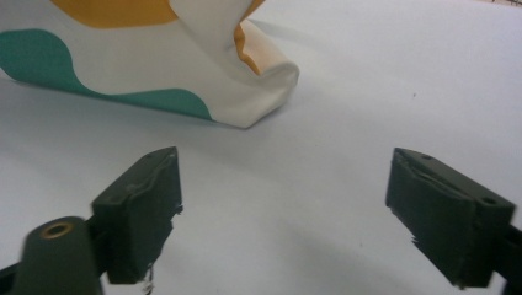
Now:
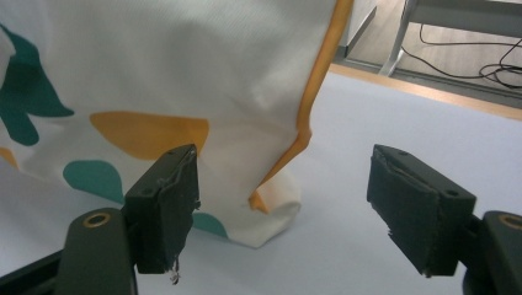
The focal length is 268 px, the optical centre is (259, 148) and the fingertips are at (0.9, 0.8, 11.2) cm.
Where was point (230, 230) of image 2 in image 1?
[213, 108]
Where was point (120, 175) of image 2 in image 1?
[69, 49]
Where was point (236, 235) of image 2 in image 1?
[220, 115]
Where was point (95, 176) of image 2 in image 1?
[35, 52]
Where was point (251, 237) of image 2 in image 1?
[238, 116]
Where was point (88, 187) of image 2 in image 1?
[26, 67]
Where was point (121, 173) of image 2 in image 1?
[70, 47]
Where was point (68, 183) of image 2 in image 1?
[0, 65]
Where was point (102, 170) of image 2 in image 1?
[44, 43]
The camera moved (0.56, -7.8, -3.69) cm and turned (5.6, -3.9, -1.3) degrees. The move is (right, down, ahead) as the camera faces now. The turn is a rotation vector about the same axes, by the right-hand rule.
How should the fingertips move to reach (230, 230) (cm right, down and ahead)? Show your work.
Match in image 1: (213, 108)
Lens distortion: small
With the camera's turn undone = (213, 108) rotated by (-5.6, 3.9, 1.3) degrees = (233, 134)
Disparity in y = 134 - 230 = -96 px
Pixels from centre = 134 - 148 = -14 px
Depth = (focal length × move down - pixels from centre × move ahead) / disparity = (268 × (-7.8) - (-14) × (-3.69)) / (-96) = (-2090.4 - 51.66) / (-96) = -2142.06 / (-96) = 22.3 cm
Right of the camera = (x - centre x) × depth / focal length = (230 - 259) × 22.3 / 268 = -2.4 cm
Down from the camera = (y - centre y) × depth / focal length = (230 - 148) × 22.3 / 268 = 6.8 cm
Offset = (right, down, depth) - fingertips = (-2.4, 6.8, 22.3) - (0.9, 0.8, 11.2) = (-3.3, 6.0, 11.1) cm
Would the fingertips close on that exact spot? no
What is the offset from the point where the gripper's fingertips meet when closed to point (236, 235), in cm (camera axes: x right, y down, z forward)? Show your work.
Match in image 1: (220, 115)
Lens distortion: small
With the camera's turn undone = (220, 115) rotated by (-5.6, 3.9, 1.3) degrees = (239, 141)
Disparity in y = 141 - 235 = -94 px
Pixels from centre = 141 - 148 = -7 px
Depth = (focal length × move down - pixels from centre × move ahead) / disparity = (268 × (-7.8) - (-7) × (-3.69)) / (-94) = (-2090.4 - 25.83) / (-94) = -2116.23 / (-94) = 22.5 cm
Right of the camera = (x - centre x) × depth / focal length = (236 - 259) × 22.5 / 268 = -1.9 cm
Down from the camera = (y - centre y) × depth / focal length = (235 - 148) × 22.5 / 268 = 7.3 cm
Offset = (right, down, depth) - fingertips = (-1.9, 7.3, 22.5) - (0.9, 0.8, 11.2) = (-2.8, 6.5, 11.3) cm
Would the fingertips close on that exact spot? no
